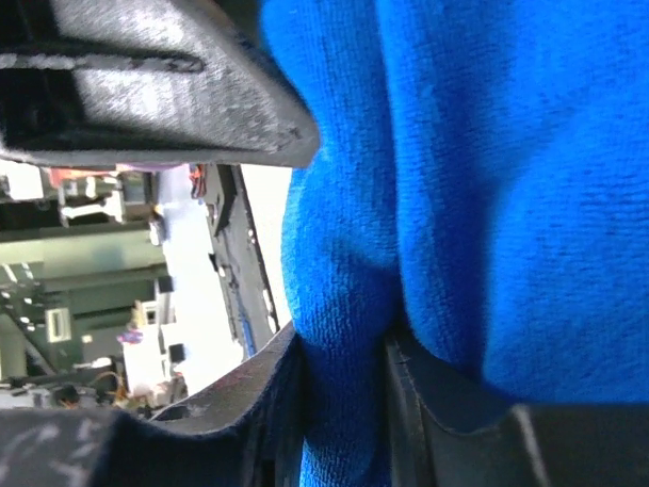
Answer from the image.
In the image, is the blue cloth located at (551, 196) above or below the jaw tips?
Above.
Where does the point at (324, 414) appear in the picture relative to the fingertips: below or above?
Below.
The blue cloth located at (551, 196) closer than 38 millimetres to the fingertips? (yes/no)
No.
